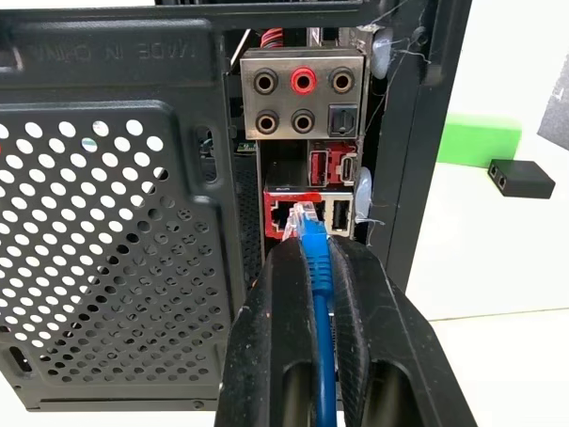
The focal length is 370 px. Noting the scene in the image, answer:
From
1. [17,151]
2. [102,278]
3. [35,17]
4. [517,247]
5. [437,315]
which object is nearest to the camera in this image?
[35,17]

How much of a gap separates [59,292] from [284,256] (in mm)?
121

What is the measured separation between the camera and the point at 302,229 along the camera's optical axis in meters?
0.115

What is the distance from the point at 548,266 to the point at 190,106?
32.0 cm

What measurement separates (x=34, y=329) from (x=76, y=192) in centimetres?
8.2

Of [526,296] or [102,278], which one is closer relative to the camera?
[102,278]

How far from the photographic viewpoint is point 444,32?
0.101 metres

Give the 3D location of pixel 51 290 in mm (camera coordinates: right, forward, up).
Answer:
(-99, 153, -33)

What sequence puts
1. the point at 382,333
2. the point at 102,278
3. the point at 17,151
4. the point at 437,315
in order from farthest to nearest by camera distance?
the point at 437,315 → the point at 102,278 → the point at 17,151 → the point at 382,333

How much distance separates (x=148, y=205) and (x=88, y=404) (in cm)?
13.9

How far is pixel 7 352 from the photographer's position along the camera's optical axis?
17.6 centimetres

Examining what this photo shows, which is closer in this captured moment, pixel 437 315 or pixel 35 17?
pixel 35 17

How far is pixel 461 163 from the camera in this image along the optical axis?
465 millimetres

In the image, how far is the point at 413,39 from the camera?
4.14 inches

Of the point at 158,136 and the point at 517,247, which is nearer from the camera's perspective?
the point at 158,136

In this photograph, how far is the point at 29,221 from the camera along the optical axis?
0.135 m

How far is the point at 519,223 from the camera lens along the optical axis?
0.361 metres

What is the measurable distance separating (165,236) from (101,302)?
4.8 centimetres

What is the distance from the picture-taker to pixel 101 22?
10.1cm

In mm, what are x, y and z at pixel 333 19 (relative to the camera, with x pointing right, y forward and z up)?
(13, 102, 54)

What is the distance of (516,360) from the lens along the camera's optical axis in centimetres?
23.2

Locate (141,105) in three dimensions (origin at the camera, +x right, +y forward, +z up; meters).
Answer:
(-0.044, 0.113, 0.033)

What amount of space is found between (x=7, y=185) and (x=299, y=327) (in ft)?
0.401
